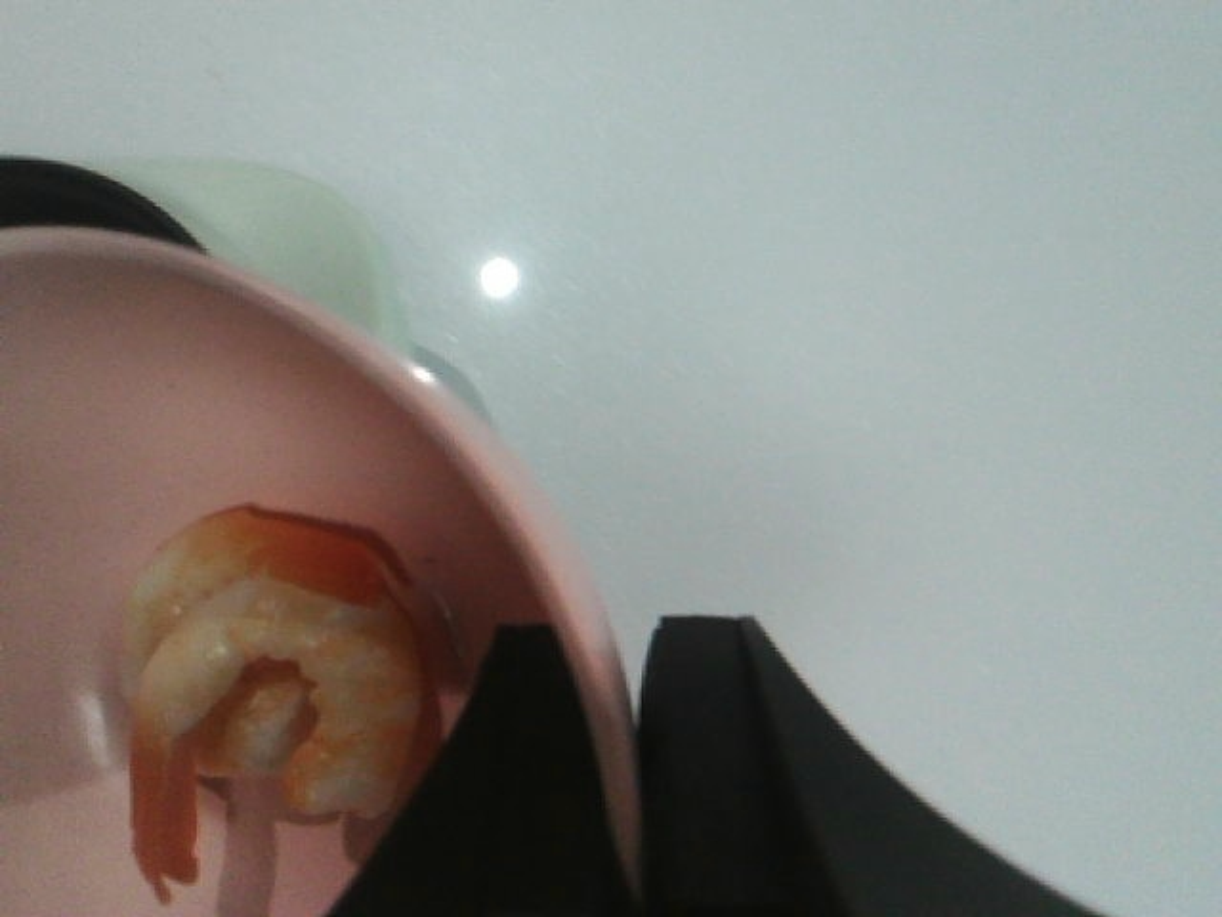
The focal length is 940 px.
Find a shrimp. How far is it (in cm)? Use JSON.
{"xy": [273, 658], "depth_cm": 14.0}
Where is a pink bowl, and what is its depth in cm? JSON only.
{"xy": [176, 390], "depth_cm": 13.5}
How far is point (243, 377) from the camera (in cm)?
13.4
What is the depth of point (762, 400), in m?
0.28
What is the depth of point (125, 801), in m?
0.15
